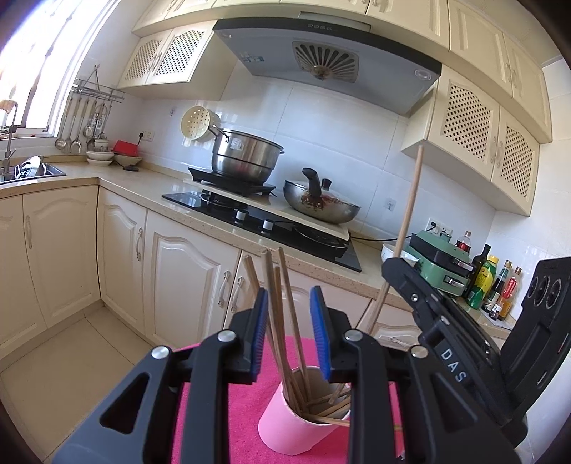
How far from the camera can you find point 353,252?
832 millimetres

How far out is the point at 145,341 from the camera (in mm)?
896

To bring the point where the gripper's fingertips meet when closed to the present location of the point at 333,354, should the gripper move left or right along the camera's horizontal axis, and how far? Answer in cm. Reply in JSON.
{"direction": "right", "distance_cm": 1.7}

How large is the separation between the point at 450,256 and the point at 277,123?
1.044 metres

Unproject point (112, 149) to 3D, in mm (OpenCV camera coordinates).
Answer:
(-1178, -602, 1040)

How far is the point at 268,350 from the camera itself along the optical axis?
0.352 m

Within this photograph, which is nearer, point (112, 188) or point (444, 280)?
point (444, 280)

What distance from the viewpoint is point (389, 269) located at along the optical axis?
0.150 meters

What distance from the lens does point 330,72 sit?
76.9 cm

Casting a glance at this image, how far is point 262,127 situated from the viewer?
1101 millimetres

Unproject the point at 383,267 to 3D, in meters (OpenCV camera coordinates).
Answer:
(0.073, 0.021, 0.155)

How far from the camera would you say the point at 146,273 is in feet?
2.475

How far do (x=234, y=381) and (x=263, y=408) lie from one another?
9.75 inches

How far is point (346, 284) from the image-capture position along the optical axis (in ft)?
1.906

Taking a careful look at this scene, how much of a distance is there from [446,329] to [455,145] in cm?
92.5

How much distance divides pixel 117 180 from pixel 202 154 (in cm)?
57.3

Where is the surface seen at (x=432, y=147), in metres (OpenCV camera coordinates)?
(0.593, -0.372, 0.698)

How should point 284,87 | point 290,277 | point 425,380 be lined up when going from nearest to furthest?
point 425,380 → point 290,277 → point 284,87

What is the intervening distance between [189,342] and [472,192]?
1.657m

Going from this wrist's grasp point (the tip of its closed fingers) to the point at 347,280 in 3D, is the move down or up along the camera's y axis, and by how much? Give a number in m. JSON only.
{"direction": "down", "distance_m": 0.077}

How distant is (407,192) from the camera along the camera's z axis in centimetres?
101.4

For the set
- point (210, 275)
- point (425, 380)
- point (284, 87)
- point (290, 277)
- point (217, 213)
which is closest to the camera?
point (425, 380)

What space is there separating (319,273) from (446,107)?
85.5cm

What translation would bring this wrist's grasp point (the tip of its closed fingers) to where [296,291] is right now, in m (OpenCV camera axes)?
(0.026, 0.115, 0.491)

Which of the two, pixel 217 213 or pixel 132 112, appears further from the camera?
pixel 132 112

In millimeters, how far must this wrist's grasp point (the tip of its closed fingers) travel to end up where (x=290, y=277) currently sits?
489

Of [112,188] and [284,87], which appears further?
[284,87]
